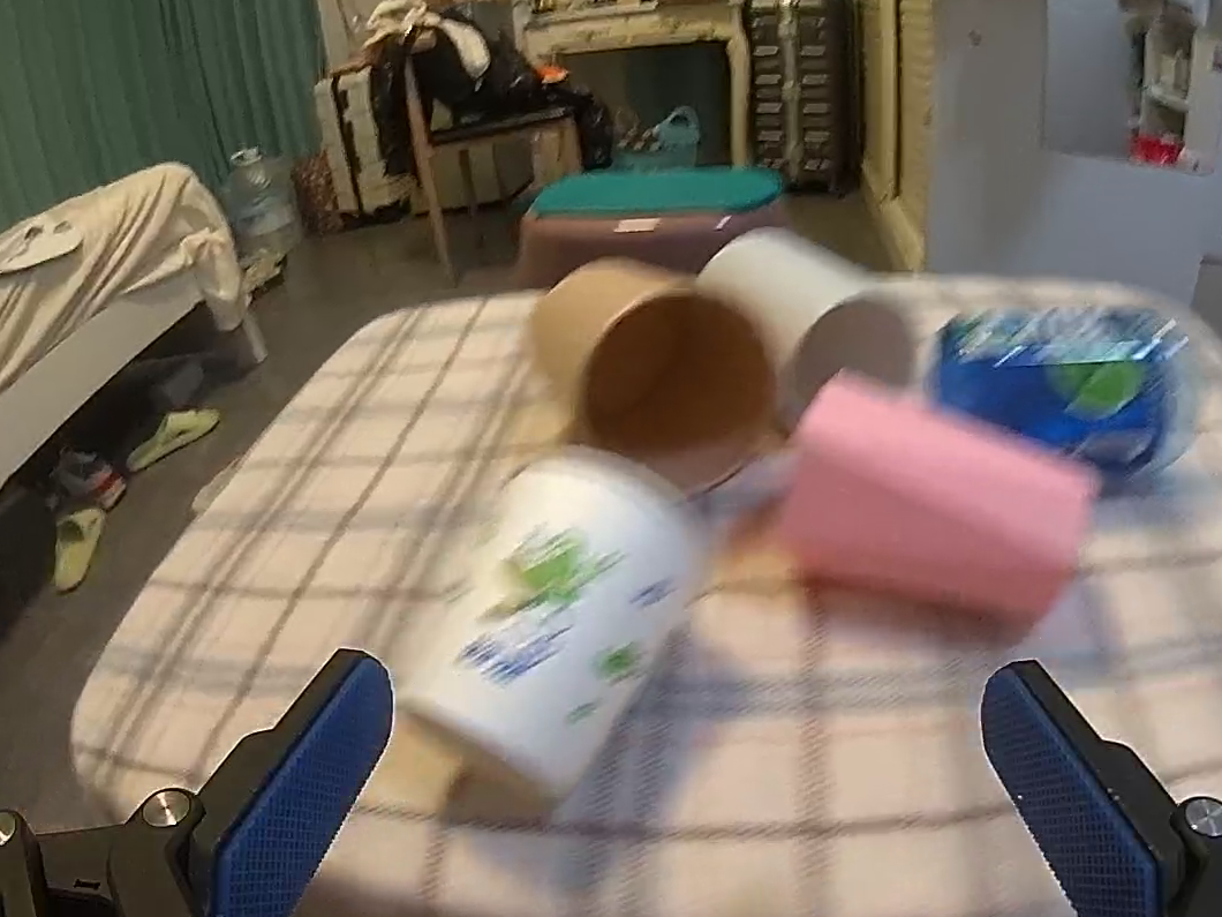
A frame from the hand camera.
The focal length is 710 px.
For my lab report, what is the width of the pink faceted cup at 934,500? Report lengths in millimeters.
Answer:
Looks like 62 mm.
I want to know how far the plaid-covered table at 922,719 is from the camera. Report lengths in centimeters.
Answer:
The camera is 19.8 cm from the plaid-covered table at 922,719.
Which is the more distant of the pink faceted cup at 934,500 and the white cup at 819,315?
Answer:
It's the white cup.
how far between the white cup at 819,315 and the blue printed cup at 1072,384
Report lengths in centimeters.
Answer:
About 10.5 cm.
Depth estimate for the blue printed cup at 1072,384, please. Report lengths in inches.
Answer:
The depth is 9.6 in.
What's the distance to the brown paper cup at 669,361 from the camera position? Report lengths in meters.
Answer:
Close to 0.336 m.
